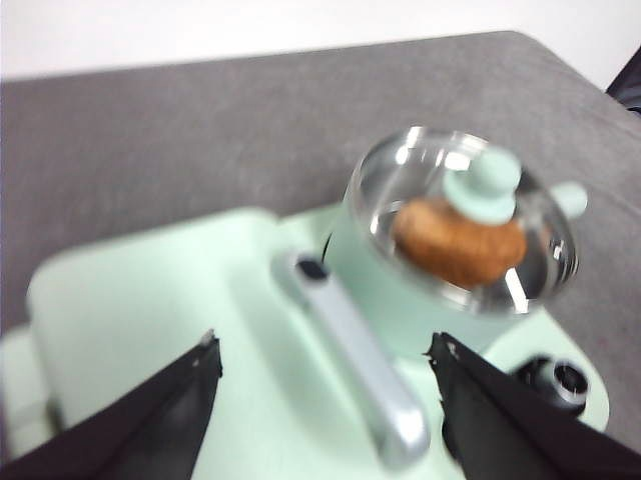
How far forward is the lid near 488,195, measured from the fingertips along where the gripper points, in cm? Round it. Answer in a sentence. The axial distance from the jaws to the lid near 488,195 is 17 centimetres.
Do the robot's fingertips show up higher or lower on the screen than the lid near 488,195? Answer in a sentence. The robot's fingertips are lower in the picture.
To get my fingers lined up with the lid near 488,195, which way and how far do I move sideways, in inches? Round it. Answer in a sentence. The left/right gap between the gripper fingers and the lid near 488,195 measures 4 inches to the right.
